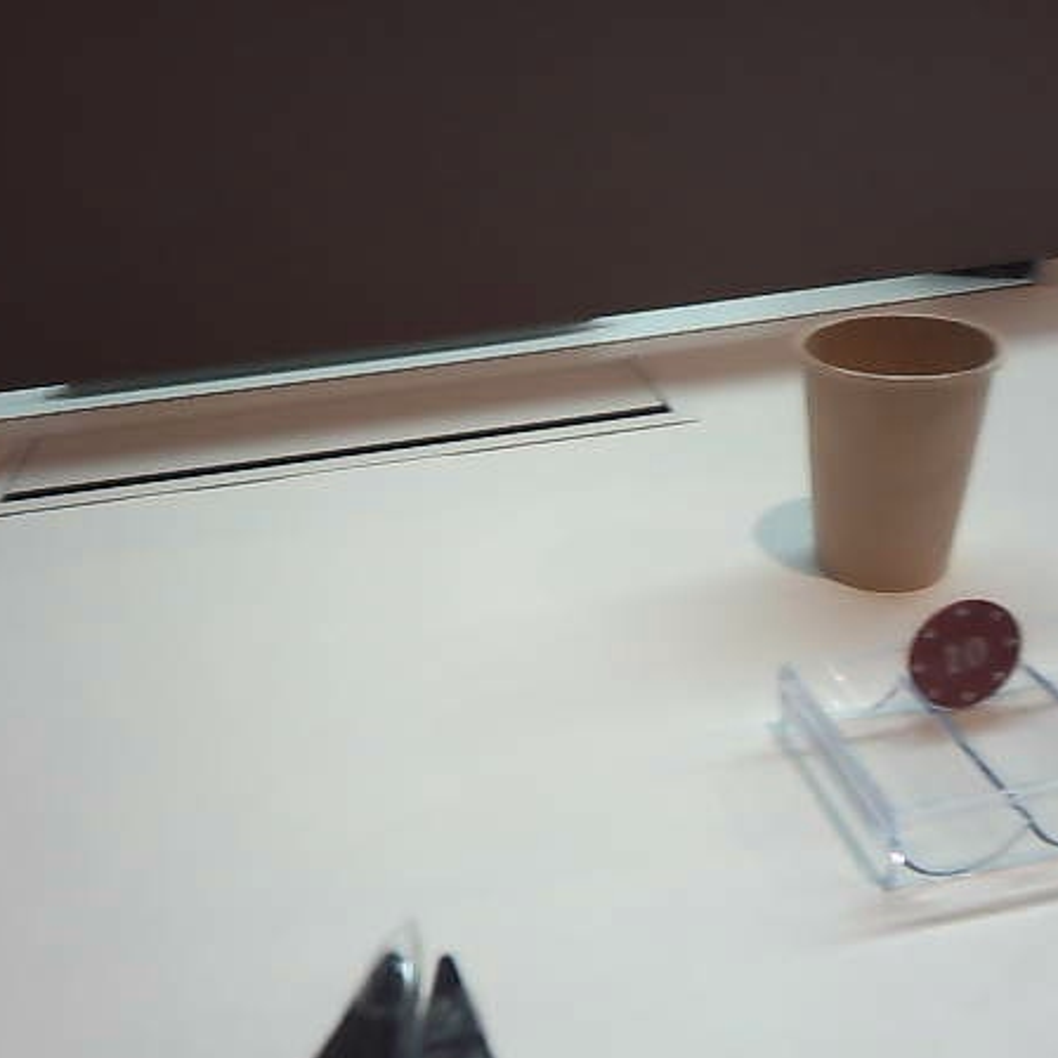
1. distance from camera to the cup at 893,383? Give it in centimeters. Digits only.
37.3
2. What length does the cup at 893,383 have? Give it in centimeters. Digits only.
11.2
